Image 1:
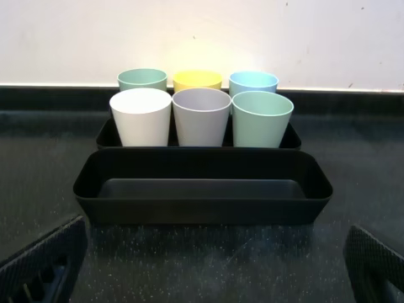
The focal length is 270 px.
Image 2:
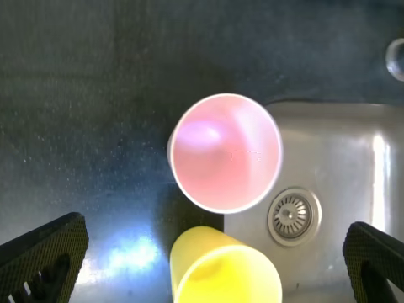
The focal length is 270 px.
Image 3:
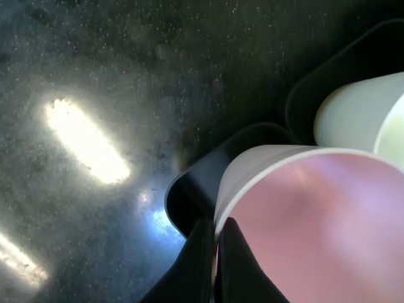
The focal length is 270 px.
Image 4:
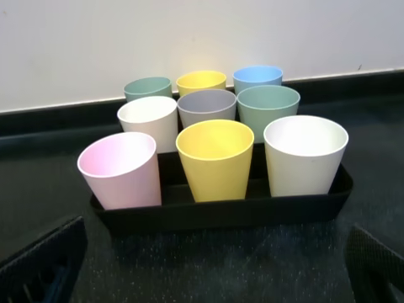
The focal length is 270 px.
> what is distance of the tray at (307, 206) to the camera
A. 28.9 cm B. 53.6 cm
A
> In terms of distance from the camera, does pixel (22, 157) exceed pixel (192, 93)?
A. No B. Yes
B
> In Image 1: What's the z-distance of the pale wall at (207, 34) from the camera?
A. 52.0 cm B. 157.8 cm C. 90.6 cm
A
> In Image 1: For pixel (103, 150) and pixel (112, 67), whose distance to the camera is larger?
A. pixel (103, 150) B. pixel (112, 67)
B
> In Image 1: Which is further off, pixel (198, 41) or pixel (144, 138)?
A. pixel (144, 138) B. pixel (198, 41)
B
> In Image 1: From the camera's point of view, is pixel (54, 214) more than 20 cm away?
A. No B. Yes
B
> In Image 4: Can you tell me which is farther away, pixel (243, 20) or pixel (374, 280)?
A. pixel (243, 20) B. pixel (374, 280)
A
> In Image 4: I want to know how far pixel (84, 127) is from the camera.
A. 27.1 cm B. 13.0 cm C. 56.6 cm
C
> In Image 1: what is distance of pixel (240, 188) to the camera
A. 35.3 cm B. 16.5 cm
A
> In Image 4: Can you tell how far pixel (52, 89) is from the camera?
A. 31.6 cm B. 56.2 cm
B
